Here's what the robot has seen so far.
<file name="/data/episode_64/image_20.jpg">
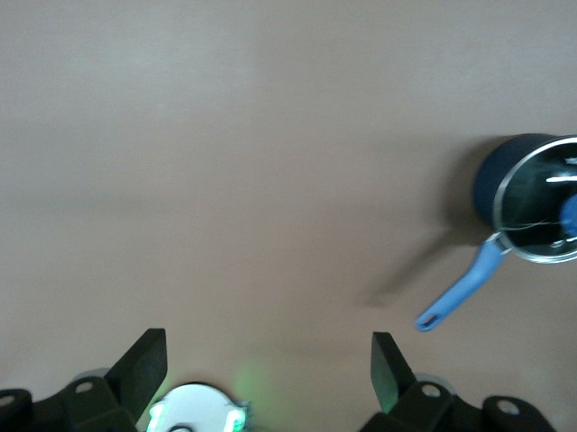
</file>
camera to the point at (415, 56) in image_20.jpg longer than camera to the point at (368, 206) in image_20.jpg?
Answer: No.
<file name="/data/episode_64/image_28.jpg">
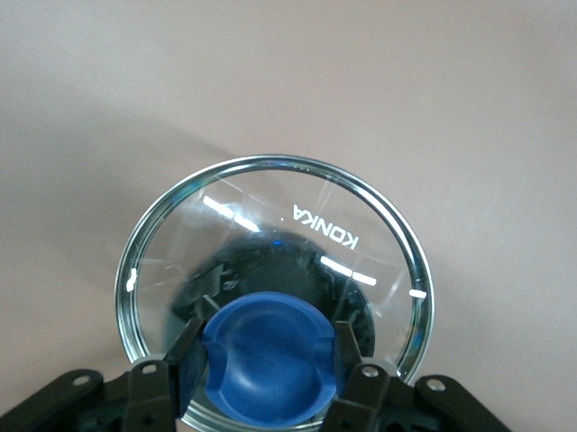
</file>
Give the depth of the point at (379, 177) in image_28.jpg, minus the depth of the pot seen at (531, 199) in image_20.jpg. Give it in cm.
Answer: -17.4 centimeters.
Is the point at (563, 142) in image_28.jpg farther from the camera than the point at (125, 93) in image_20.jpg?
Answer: No.
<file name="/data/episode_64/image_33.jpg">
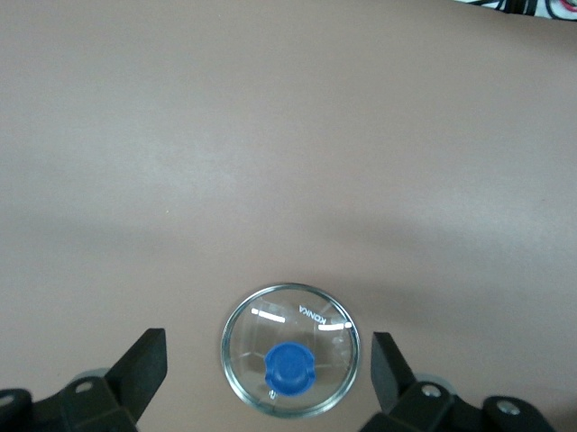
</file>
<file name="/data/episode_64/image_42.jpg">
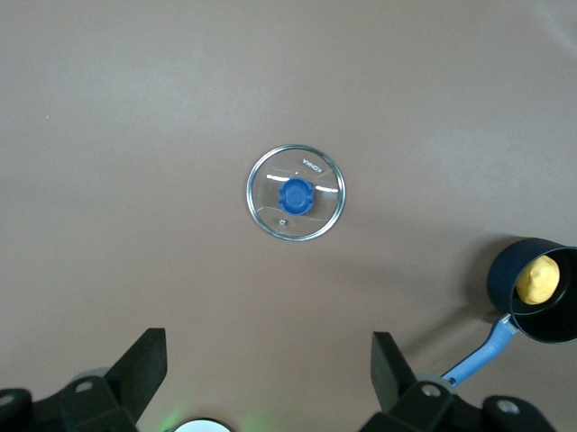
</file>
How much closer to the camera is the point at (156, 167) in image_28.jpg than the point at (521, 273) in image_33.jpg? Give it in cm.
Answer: 9.5 centimeters.
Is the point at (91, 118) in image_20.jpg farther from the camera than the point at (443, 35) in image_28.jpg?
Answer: Yes.
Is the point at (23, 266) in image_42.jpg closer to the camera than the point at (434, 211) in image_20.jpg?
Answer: No.
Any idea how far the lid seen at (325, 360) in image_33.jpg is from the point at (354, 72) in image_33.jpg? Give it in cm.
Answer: 35.7 centimeters.
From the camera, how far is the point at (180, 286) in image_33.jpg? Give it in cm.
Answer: 43.7 centimeters.
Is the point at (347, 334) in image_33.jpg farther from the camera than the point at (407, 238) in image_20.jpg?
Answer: No.
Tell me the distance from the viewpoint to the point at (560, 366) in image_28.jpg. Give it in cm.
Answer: 39.6 centimeters.
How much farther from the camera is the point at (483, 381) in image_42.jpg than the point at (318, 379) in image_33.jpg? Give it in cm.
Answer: 24.9 centimeters.
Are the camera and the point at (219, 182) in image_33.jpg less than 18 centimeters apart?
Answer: No.
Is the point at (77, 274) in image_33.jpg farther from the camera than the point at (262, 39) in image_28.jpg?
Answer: Yes.
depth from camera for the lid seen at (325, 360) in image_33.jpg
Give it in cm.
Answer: 43.8 centimeters.
